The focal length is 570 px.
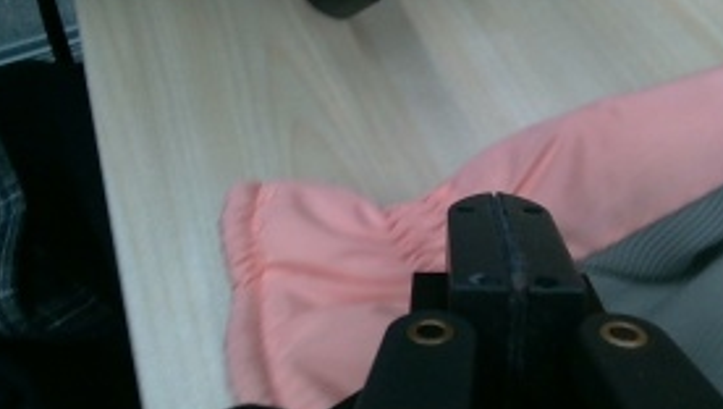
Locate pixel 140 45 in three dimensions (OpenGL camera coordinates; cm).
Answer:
(-8.7, 6.4, -24.0)

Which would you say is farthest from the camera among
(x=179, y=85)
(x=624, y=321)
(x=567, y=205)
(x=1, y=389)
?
(x=1, y=389)

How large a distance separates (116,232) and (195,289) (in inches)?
1.45

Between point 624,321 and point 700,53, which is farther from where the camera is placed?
point 700,53

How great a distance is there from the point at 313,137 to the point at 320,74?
29mm

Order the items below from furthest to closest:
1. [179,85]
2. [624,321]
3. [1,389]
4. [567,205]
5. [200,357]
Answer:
[1,389], [179,85], [200,357], [567,205], [624,321]

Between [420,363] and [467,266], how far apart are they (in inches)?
0.86

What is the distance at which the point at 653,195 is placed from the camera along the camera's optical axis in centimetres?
11.9

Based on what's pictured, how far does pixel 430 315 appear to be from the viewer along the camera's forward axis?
0.242 ft

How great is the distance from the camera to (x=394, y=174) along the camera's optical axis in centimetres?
19.2

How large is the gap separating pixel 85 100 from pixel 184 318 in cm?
20.1

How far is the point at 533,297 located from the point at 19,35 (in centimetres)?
130.9

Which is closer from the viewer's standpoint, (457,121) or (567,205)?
(567,205)

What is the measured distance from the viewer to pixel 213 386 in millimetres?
169

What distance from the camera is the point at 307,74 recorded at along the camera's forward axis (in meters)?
0.219

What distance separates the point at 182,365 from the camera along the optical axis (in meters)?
0.173

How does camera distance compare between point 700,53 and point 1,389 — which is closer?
point 700,53

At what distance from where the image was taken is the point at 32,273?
28.5 cm

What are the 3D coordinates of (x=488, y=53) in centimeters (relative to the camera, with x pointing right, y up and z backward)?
(4.9, 5.7, -21.1)

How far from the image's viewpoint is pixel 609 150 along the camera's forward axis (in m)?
0.126

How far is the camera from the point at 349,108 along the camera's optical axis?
20.8 centimetres

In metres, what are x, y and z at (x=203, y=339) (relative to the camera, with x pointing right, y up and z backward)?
(-0.046, -0.040, -0.176)
